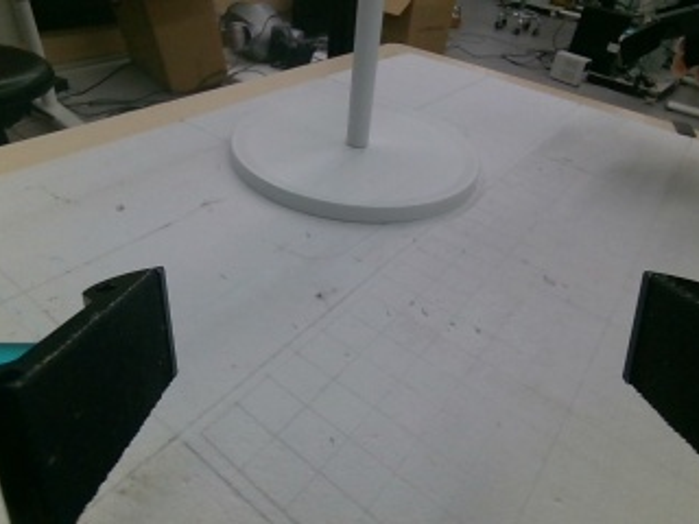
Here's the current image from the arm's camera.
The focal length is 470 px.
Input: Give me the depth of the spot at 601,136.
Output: 20.8 in
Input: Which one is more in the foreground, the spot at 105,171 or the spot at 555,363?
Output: the spot at 555,363
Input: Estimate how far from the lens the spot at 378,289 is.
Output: 11.1 in
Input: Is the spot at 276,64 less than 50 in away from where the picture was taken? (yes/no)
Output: no
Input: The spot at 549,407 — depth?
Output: 8.7 in
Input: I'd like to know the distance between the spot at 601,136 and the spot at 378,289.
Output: 15.6 in
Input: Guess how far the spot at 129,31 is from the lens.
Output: 81.2 in
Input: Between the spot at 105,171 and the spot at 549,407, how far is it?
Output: 13.4 in
